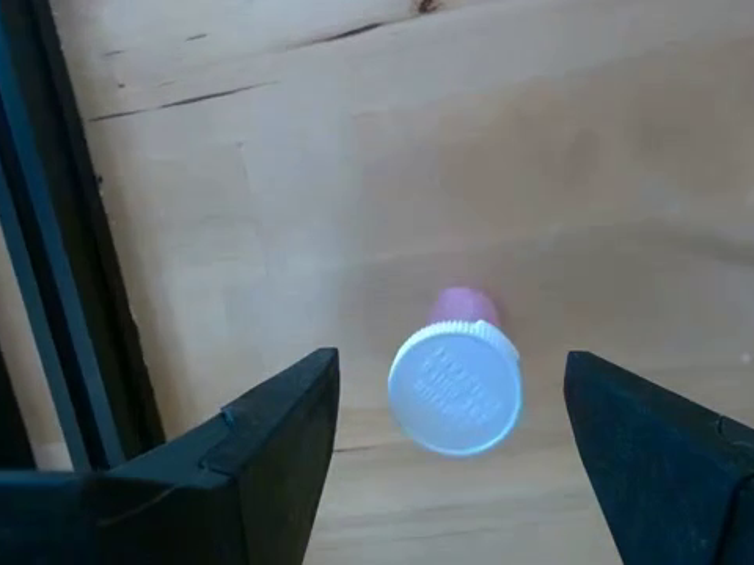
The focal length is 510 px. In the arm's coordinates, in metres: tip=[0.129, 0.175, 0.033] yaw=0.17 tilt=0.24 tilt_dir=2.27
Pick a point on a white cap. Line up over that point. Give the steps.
White cap: pixel (470, 415)
Where the gripper would land: (463, 375)
Error right in the picture ≈ 0.001 m
Error up in the picture ≈ -0.005 m
Picture right, in the arm's axes = (cos(yaw), sin(yaw)) = (cos(0.17), sin(0.17)) = (0.986, 0.169)
Picture up, in the arm's axes = (-sin(yaw), cos(yaw)) = (-0.169, 0.986)
Move = error right × picture right + error up × picture up = 0.001 × (0.986, 0.169) + (-0.005) × (-0.169, 0.986) = (0.002, -0.005) m
Goal = tip + move = (0.129, 0.175) + (0.002, -0.005) = (0.131, 0.170) m
Length of the move = √(0.002² + (-0.005)²) = 0.005 m
Lined up before moving (within 0.02 m)? 0.005 < 0.02, so yes
